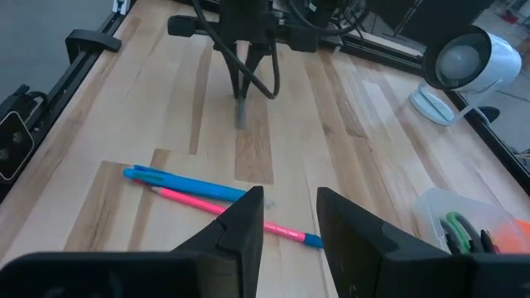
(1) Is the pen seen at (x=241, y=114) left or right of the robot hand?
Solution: left
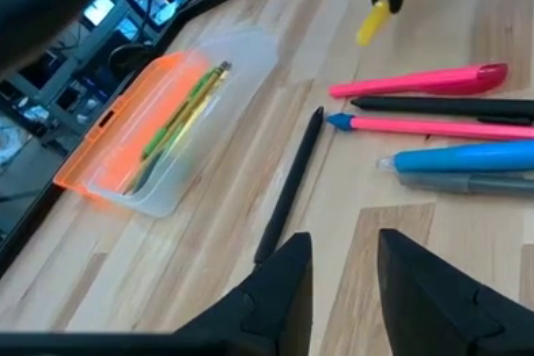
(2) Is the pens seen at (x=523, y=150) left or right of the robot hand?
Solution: right
